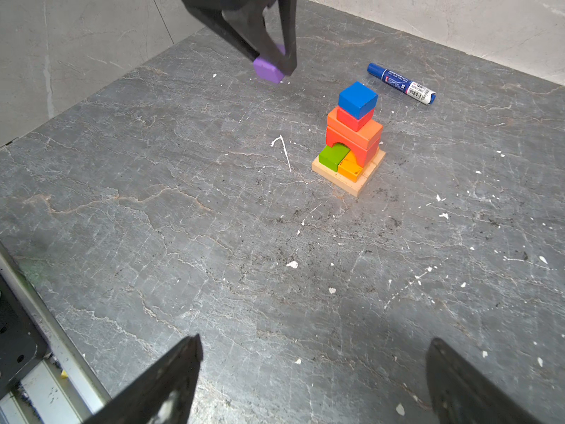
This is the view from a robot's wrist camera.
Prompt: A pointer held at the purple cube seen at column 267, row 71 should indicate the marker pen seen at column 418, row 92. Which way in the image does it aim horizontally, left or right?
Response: right

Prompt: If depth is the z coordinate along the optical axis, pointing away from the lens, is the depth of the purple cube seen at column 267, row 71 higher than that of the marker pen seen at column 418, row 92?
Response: no

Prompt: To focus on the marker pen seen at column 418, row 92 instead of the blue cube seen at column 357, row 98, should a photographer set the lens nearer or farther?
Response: farther

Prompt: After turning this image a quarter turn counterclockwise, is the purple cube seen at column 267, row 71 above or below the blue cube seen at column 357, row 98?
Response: below

